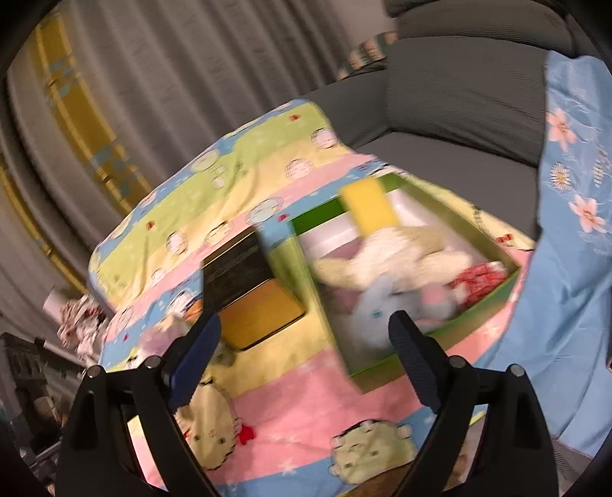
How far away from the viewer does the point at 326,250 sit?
1.306 ft

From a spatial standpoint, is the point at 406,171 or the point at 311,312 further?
the point at 406,171

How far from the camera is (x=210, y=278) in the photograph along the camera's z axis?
0.329 meters

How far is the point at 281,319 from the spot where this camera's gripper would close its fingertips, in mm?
198

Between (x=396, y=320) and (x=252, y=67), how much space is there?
1248 mm

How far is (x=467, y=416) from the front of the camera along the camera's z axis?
44mm

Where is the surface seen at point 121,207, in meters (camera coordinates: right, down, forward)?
(-0.893, -0.208, 0.855)

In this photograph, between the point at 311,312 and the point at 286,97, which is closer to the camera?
the point at 311,312

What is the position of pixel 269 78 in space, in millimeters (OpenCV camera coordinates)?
(-187, -859, 940)

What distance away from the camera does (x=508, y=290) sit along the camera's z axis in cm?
17.0

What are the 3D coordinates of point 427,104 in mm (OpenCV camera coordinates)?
(347, -424, 520)

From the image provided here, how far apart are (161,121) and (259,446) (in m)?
1.183

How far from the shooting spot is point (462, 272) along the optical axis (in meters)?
0.201

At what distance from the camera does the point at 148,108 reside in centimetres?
74.0

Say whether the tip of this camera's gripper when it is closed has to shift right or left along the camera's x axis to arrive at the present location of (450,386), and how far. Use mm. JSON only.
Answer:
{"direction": "right", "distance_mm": 49}

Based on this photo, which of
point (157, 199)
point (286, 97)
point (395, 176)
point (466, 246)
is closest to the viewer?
point (466, 246)

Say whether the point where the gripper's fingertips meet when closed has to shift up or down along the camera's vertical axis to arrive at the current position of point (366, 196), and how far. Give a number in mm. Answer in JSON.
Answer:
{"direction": "up", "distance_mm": 116}

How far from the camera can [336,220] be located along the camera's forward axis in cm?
39.7

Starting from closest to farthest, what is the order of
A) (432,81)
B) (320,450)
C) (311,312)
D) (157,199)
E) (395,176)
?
(320,450), (311,312), (395,176), (432,81), (157,199)

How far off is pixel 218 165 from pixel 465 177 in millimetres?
668

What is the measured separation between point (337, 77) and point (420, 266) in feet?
4.278

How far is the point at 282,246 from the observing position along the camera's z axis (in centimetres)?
45.6

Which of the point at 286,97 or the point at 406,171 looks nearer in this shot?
the point at 406,171

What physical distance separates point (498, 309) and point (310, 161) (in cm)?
62.2

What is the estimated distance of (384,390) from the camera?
20.3 cm

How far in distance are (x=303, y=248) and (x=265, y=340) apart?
0.166m

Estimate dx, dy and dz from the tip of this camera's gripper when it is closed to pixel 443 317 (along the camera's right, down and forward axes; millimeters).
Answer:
(116, 21, 43)
